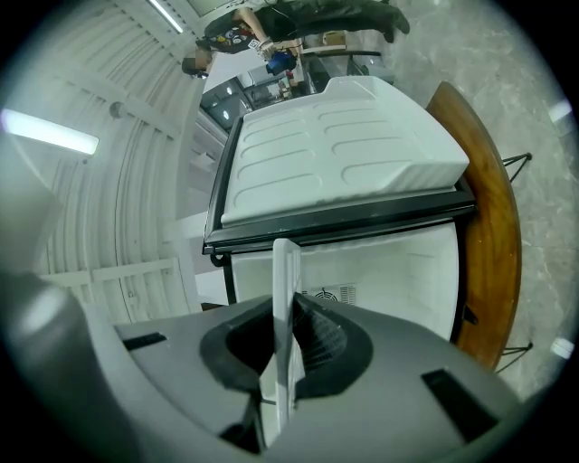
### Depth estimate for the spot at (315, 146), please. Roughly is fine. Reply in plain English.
Somewhere near 218 millimetres.

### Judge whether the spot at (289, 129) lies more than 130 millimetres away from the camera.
yes

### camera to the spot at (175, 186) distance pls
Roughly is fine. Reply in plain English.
The camera is 1418 millimetres from the spot at (175, 186).

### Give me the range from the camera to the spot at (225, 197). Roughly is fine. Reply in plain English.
Approximately 232 millimetres.

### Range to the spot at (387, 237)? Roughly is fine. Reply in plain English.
Estimated at 190 millimetres.

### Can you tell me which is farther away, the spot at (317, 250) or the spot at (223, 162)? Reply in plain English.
The spot at (223, 162) is further away.

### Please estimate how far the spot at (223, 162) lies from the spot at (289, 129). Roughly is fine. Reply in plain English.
About 158 millimetres.

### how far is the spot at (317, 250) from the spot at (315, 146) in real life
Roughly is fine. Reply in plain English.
They're about 180 millimetres apart.

